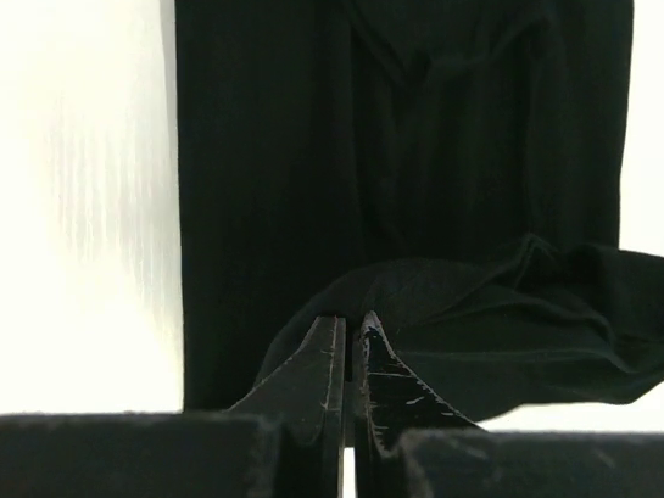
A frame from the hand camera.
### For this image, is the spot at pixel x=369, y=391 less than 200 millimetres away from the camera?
Yes

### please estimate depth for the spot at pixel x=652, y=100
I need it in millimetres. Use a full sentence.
By my estimate, the spot at pixel x=652, y=100 is 341 millimetres from the camera.

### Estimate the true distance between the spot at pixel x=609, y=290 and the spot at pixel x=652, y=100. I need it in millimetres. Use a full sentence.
The spot at pixel x=652, y=100 lies at a distance from the spot at pixel x=609, y=290 of about 198 millimetres.

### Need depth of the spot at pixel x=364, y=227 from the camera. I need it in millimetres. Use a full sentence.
The camera sees the spot at pixel x=364, y=227 at a depth of 261 millimetres.

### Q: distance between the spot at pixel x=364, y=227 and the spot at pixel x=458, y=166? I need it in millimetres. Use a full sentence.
Measured point to point, the spot at pixel x=364, y=227 and the spot at pixel x=458, y=166 are 63 millimetres apart.

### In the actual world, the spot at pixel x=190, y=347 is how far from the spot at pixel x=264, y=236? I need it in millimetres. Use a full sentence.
The actual distance between the spot at pixel x=190, y=347 and the spot at pixel x=264, y=236 is close to 60 millimetres.

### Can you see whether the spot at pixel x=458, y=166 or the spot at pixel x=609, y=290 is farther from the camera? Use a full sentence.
In terms of distance to the camera, between the spot at pixel x=458, y=166 and the spot at pixel x=609, y=290 the larger belongs to the spot at pixel x=458, y=166.

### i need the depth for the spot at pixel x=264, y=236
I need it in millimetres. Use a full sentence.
The camera's distance to the spot at pixel x=264, y=236 comes out to 241 millimetres.

